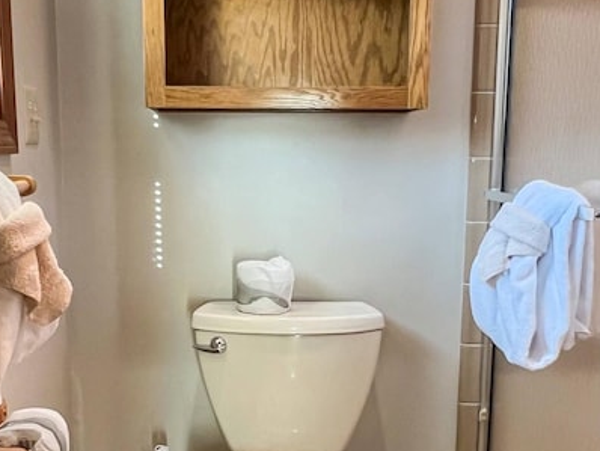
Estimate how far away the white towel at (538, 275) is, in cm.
162.7
